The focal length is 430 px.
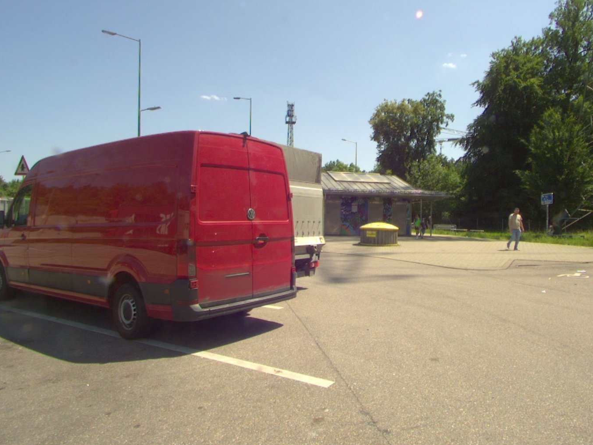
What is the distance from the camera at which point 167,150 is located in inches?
209

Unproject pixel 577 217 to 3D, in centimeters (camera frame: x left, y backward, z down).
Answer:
(-3077, -4548, -48)

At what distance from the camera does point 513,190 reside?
4825 cm

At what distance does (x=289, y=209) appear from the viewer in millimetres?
6222

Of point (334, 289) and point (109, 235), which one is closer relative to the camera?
point (109, 235)

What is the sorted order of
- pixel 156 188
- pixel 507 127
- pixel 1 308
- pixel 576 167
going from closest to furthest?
pixel 156 188
pixel 1 308
pixel 576 167
pixel 507 127

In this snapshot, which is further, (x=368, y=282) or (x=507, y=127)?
(x=507, y=127)

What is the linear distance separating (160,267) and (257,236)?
48.0 inches

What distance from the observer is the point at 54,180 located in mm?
7174

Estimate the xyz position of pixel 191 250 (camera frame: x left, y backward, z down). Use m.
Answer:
(1.18, -4.95, 0.30)

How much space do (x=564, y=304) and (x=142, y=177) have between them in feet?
23.3

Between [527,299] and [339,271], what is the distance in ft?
18.5

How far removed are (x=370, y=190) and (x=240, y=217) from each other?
23.6 metres

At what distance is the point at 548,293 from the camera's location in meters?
8.40

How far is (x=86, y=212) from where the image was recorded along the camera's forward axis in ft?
21.0

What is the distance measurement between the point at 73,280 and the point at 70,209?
1049 mm

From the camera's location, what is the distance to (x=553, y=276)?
1094 centimetres

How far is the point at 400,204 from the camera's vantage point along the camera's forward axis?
29936mm

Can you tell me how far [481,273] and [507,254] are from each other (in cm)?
665

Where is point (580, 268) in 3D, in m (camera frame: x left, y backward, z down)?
(-8.70, -12.76, 1.35)

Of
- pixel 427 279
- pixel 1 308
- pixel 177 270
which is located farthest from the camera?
pixel 427 279

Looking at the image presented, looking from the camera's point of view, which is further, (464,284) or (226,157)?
(464,284)

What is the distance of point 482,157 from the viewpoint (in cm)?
4982
